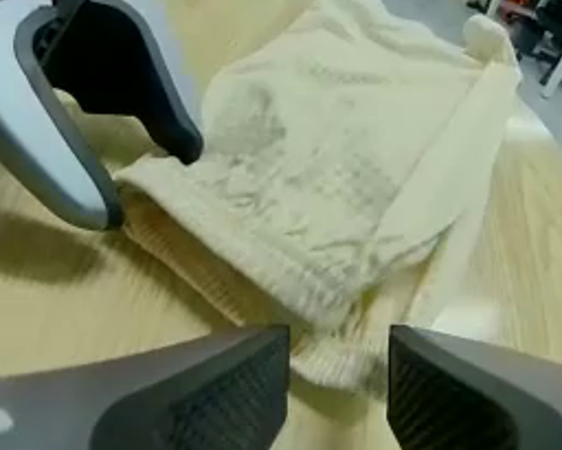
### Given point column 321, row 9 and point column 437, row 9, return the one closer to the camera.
point column 321, row 9

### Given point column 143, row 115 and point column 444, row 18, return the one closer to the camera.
point column 143, row 115

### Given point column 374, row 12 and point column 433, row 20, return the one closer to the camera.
point column 374, row 12

